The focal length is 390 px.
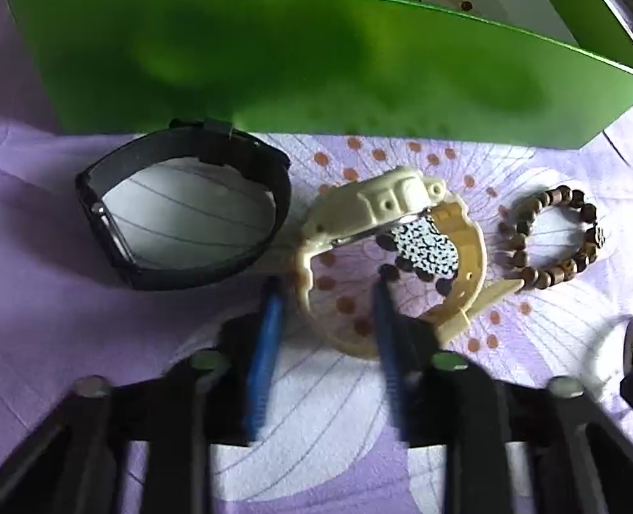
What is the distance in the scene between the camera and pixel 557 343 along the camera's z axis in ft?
0.510

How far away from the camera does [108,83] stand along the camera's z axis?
4.18 inches

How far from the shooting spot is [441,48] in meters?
0.108

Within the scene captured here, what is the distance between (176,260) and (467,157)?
5.40 inches

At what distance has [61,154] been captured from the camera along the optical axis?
4.97 inches

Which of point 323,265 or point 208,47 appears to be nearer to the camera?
point 208,47

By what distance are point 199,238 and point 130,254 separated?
32 mm

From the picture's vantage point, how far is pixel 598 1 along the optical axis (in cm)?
14.7

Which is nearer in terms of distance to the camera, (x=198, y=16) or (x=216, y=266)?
(x=198, y=16)

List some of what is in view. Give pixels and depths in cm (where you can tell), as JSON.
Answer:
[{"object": "green box", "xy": [327, 66], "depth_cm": 11.4}, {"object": "wooden bead bracelet", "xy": [549, 237]}, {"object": "cream watch", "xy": [393, 199], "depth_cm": 10.8}, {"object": "black watch", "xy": [187, 218], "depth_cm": 13.3}]

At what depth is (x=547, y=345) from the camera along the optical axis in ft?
0.506

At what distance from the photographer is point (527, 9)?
0.679 ft

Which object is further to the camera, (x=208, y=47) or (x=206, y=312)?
(x=206, y=312)

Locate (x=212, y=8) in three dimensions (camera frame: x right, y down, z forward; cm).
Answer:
(-2.8, -6.4, 8.5)

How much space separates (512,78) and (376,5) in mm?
71

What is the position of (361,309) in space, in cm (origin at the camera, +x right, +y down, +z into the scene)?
(1.6, 1.9, 14.0)

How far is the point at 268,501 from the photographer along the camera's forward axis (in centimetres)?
11.3

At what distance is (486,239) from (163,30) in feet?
0.493
